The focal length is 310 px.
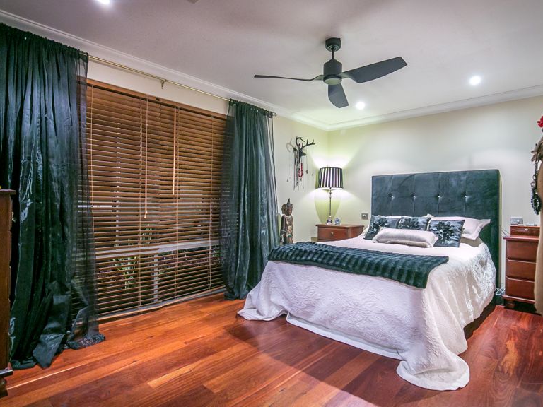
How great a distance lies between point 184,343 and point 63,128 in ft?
6.50

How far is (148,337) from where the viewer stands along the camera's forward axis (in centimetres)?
270

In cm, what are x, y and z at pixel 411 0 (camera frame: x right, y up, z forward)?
(96, 139, 200)

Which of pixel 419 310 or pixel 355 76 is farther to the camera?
pixel 355 76

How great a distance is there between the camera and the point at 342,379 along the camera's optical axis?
191cm

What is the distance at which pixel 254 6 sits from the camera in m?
2.20

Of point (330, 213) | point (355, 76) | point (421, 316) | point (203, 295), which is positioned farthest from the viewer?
point (330, 213)

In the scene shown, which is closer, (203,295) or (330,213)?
(203,295)

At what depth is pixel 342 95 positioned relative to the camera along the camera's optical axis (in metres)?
2.85

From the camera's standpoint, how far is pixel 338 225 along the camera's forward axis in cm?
458

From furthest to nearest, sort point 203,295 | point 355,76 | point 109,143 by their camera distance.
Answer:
point 203,295 → point 109,143 → point 355,76

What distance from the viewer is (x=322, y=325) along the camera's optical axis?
260 cm

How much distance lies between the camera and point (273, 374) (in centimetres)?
201

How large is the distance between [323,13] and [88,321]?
9.96 ft

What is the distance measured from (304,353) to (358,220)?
298 centimetres

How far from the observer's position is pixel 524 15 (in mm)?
2054

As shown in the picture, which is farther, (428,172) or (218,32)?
(428,172)

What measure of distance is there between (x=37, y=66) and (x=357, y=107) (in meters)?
3.44

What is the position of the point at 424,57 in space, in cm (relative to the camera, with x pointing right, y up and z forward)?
(145, 138, 276)

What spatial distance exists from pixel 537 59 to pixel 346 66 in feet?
5.87

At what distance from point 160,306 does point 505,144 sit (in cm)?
441

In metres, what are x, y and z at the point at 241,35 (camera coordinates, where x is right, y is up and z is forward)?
(-0.24, 1.40, 2.60)

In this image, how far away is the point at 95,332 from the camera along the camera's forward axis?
8.86 feet
